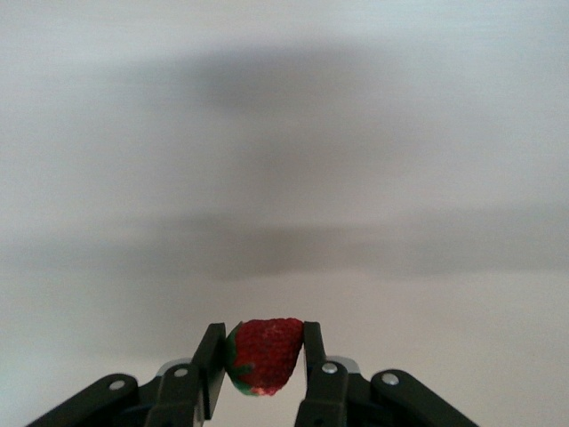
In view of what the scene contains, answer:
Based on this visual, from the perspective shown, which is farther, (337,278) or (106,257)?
(106,257)

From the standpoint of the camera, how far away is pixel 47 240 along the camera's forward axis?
264mm

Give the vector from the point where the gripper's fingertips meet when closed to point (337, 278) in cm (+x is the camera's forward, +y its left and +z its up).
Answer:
(6.9, -4.5, 1.7)

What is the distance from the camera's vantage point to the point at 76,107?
20.9 centimetres

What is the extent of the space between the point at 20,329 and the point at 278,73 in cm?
33.8

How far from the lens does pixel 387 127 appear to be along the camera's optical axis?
18.3 centimetres

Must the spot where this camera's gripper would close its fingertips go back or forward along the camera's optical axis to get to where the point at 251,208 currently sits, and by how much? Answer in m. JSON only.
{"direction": "forward", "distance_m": 0.056}

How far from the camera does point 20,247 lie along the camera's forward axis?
273mm

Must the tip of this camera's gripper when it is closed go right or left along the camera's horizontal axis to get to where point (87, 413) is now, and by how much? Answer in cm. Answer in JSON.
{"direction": "left", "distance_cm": 4.5}

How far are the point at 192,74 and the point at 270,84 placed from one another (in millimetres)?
44

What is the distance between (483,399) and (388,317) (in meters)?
0.107

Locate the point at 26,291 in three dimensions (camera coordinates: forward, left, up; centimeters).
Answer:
(29.5, 22.5, -6.6)

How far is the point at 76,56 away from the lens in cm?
19.4

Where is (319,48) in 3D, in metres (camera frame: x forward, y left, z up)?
(0.171, -0.016, 0.083)

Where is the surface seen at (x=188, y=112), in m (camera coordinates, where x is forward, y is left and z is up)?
(0.198, 0.056, 0.059)

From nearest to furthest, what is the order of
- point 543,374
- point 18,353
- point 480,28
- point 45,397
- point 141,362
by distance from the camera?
point 480,28
point 543,374
point 141,362
point 18,353
point 45,397

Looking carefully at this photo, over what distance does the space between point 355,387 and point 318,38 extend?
15.5 centimetres

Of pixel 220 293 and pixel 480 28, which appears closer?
pixel 480 28

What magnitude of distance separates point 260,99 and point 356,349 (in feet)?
0.627

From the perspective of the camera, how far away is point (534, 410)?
25.5 cm

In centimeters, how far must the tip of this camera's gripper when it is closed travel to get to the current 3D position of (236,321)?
11.0

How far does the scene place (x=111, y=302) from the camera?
0.282 metres

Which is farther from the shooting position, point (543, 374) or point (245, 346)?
point (543, 374)

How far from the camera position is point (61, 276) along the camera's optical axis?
0.279m

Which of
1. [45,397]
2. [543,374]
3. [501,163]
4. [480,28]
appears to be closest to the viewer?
[480,28]

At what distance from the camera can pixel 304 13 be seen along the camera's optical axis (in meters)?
0.165

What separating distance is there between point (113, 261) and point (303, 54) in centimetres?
20.3
